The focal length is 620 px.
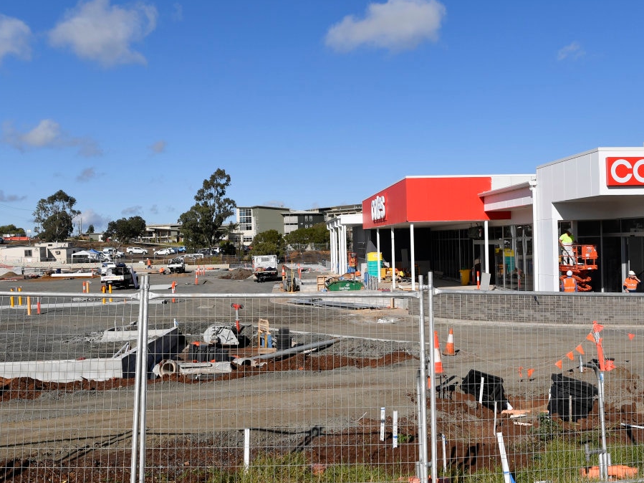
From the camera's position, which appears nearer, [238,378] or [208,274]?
[238,378]

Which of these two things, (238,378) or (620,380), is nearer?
(620,380)

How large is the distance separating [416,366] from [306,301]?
16.7ft

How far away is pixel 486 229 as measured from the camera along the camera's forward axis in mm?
25984

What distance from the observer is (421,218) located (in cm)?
2672

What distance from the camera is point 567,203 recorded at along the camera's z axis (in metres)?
20.6

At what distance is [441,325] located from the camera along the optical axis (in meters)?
14.0

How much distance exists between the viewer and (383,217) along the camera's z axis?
108ft

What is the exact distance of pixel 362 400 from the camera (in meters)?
9.58

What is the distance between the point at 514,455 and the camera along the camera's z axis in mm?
6282

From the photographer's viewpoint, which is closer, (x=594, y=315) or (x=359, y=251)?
(x=594, y=315)

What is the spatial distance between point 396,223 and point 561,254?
10.2 m

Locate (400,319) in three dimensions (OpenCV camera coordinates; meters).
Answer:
(1.26, 1.25, 9.76)

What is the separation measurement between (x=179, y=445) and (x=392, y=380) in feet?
15.2

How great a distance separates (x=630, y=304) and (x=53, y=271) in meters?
60.3

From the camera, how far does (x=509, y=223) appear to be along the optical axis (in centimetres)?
2623

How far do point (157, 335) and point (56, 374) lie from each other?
3.19m

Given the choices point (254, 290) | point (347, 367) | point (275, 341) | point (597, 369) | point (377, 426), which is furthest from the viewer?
point (254, 290)

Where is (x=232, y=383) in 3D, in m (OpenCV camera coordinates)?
(-1.62, 2.59, 11.37)

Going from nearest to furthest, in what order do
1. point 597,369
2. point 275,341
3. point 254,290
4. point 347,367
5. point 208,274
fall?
1. point 597,369
2. point 347,367
3. point 275,341
4. point 254,290
5. point 208,274

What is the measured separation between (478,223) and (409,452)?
81.1 feet

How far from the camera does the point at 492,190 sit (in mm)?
25742

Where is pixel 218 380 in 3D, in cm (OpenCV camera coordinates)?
(-190, 259, 1156)
